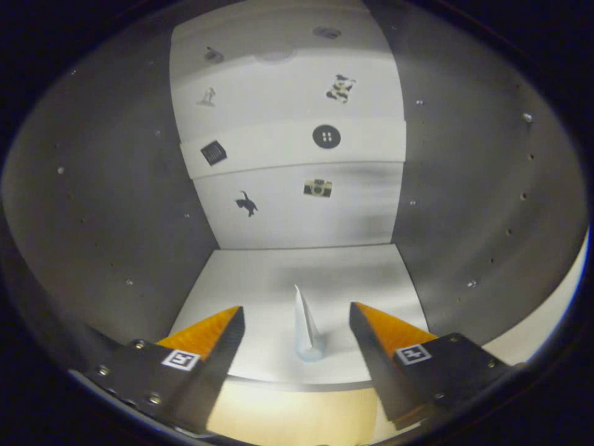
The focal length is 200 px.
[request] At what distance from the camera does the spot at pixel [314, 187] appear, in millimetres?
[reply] 313 millimetres.
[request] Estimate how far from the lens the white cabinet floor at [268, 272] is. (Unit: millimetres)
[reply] 315 millimetres.
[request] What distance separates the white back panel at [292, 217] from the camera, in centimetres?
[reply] 34.8 centimetres.
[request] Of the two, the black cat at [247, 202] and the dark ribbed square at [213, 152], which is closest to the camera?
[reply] The dark ribbed square.
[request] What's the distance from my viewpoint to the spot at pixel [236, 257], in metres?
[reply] 0.354 metres.
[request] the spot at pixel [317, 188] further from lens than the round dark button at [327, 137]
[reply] Yes.
